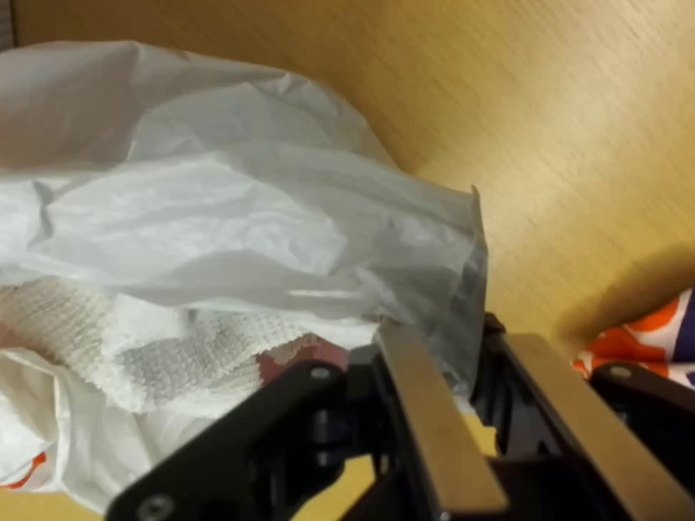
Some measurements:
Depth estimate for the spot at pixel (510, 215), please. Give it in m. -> 0.306 metres.
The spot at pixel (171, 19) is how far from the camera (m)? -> 0.272 metres.
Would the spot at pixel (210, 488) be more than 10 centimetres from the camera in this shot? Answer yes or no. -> No.
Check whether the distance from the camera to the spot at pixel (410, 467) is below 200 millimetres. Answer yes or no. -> Yes.
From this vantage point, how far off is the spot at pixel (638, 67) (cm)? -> 26.0 centimetres.
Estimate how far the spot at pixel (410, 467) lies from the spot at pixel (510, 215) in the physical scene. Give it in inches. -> 9.6 inches.
